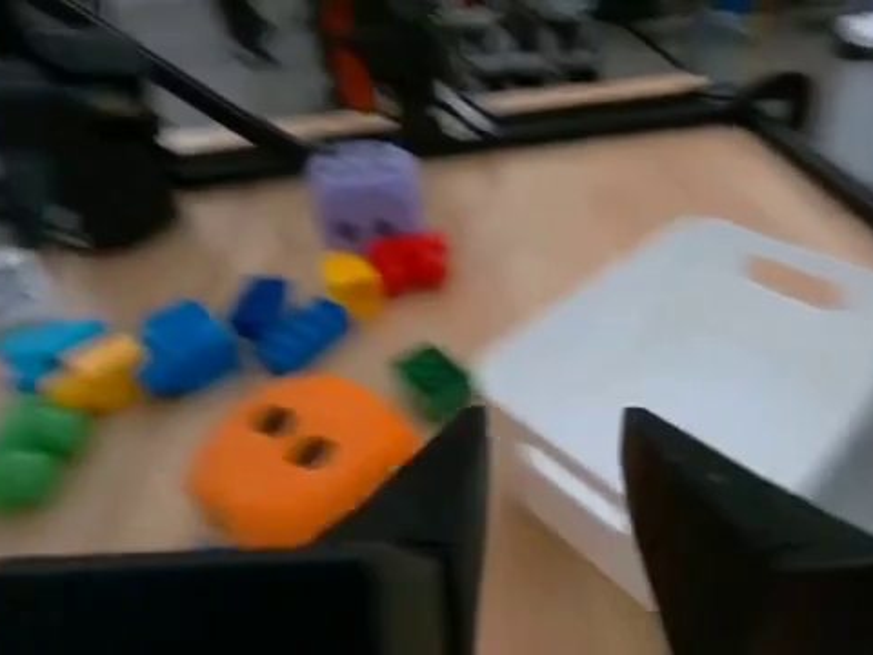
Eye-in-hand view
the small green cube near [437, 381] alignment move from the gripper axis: Left 5.1 cm, down 9.6 cm.
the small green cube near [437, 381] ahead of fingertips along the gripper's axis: 22.4 cm.
